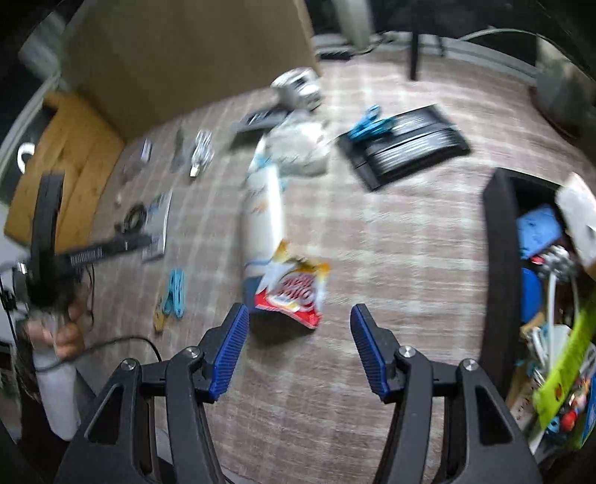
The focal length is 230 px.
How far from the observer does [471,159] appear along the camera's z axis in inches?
7.11

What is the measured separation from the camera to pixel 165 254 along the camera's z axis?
269 millimetres

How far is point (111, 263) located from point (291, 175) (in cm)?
36.5

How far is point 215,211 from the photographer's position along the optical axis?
26.0cm

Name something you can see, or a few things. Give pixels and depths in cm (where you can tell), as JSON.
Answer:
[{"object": "dark bin", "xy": [501, 268]}, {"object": "cardboard panel", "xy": [186, 56]}, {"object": "red snack packet", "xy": [294, 294], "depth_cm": 17.8}]

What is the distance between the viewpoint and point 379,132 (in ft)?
0.674

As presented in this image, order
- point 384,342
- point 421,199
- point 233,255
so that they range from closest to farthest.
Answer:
point 384,342
point 421,199
point 233,255

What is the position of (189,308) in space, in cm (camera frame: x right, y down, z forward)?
(-12.2, 6.8, 23.1)

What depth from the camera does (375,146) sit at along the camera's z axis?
0.209 meters

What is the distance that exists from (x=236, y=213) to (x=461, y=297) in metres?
0.241

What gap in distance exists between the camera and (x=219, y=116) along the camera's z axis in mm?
336

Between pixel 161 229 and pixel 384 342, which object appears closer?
pixel 384 342

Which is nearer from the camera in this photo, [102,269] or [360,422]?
[360,422]

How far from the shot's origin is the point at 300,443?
15.2cm

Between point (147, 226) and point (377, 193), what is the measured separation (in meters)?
0.330

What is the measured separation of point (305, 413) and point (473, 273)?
0.630 feet

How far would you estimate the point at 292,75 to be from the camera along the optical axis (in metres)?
0.241

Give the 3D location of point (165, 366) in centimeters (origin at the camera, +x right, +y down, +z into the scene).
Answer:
(-5.1, 4.6, 6.9)
